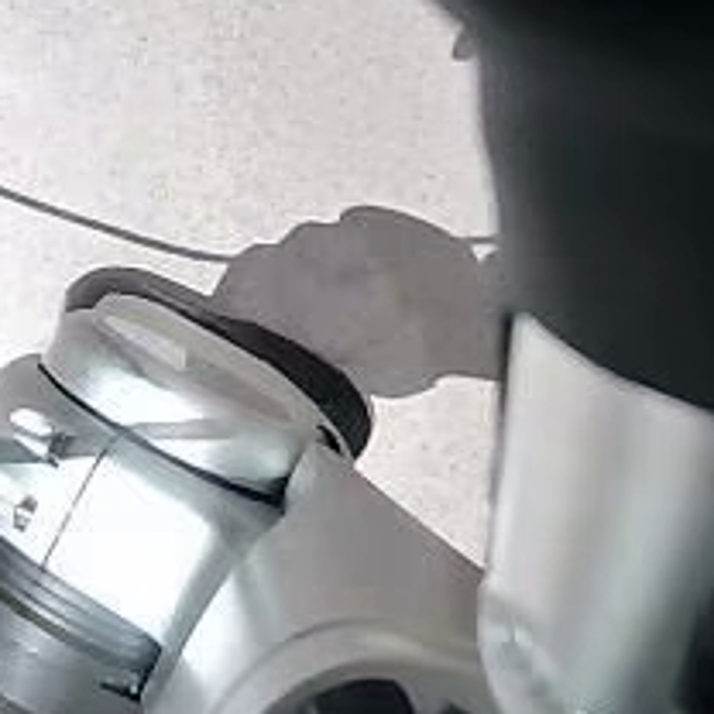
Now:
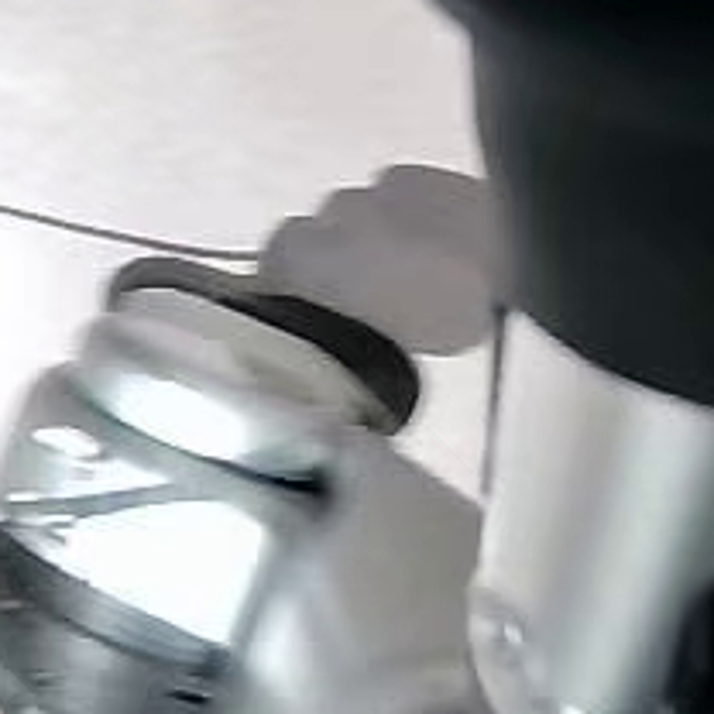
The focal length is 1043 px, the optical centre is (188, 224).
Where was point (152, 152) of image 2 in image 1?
[134, 164]
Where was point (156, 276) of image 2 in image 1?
[127, 285]
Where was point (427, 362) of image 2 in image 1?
[379, 403]
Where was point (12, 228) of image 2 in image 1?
out of view
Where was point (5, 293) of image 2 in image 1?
out of view
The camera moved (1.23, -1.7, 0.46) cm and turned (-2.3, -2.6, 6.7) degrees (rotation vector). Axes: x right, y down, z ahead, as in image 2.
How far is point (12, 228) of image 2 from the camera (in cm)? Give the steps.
Same point in image 1: out of view, so can't triangulate
Estimated depth ≈ 63.6 cm
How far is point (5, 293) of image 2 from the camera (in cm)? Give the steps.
Same point in image 1: out of view, so can't triangulate
Estimated depth ≈ 63.5 cm
